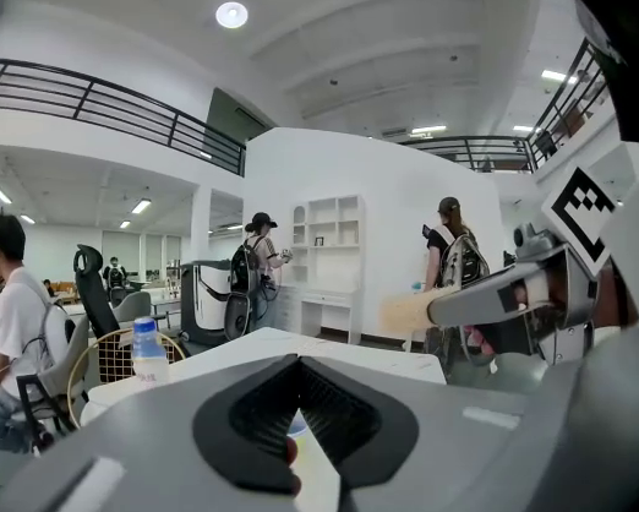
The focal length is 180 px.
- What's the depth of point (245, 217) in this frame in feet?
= 10.8
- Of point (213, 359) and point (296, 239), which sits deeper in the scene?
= point (296, 239)
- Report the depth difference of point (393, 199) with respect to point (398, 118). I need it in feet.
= -10.8
